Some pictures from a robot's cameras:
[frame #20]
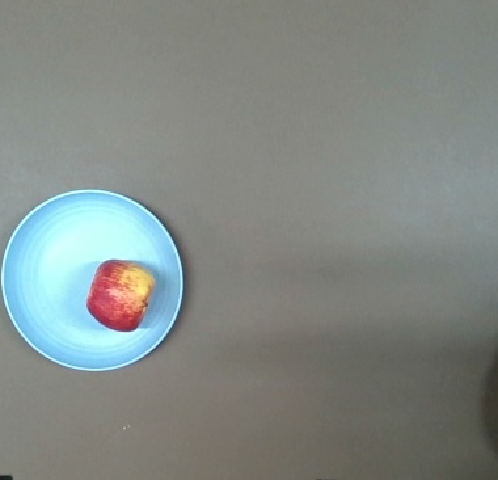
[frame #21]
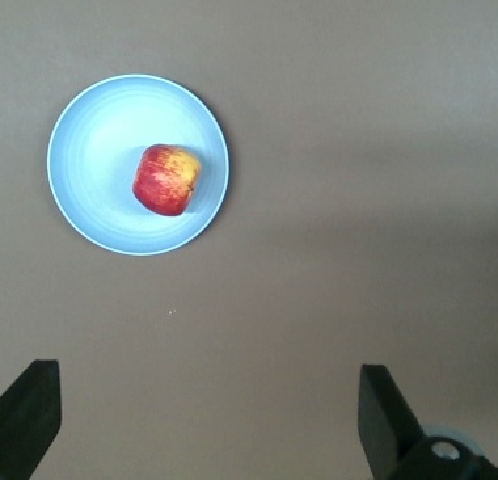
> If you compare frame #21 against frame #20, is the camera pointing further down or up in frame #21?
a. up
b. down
b
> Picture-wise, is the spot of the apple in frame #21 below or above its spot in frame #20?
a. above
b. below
a
